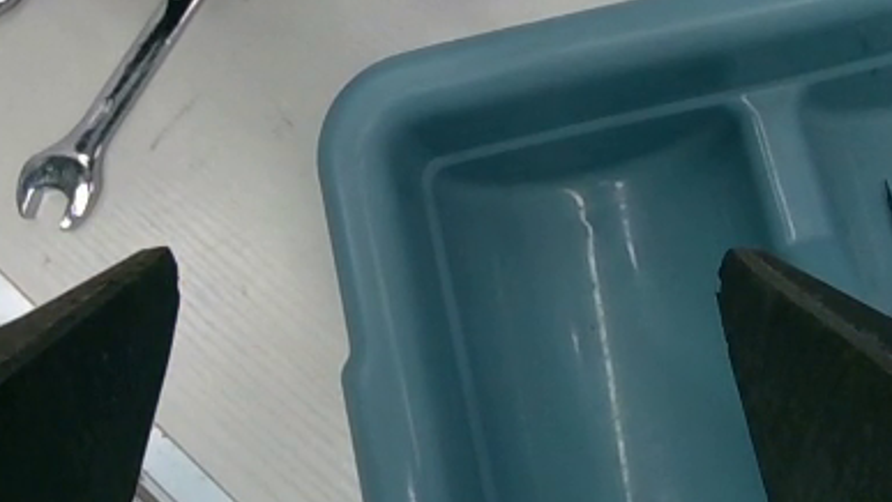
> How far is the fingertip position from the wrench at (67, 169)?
10.0 in, roughly.
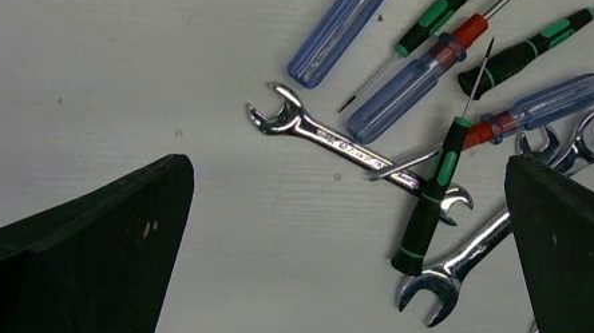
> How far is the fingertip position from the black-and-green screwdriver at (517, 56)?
7.7 in, roughly.
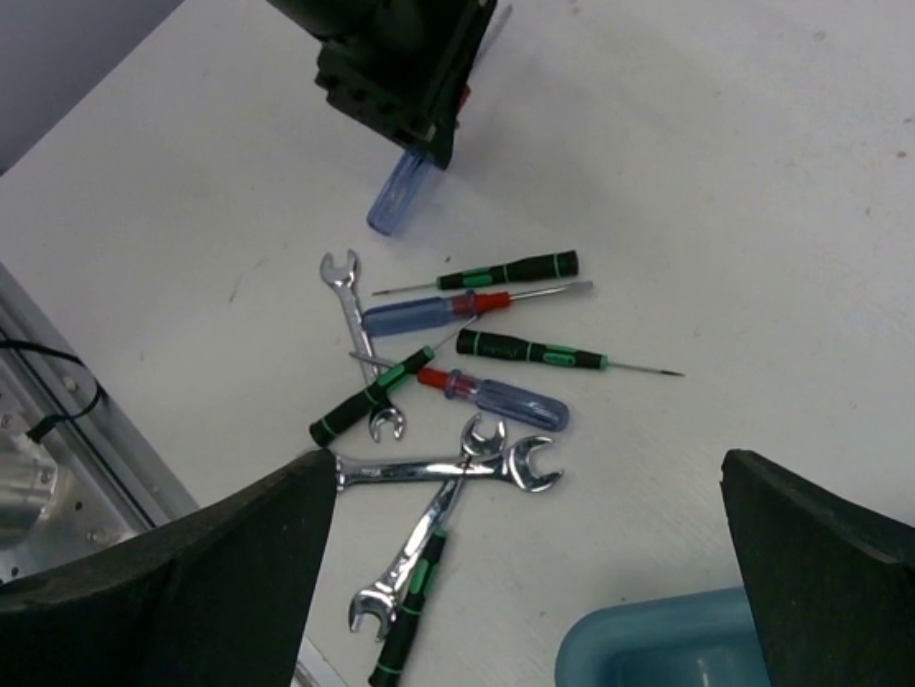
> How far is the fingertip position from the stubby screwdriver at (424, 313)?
11.8 in, roughly.
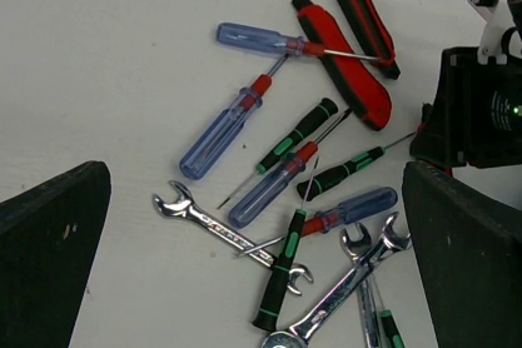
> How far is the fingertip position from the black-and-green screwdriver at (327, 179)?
11.5 in, roughly.
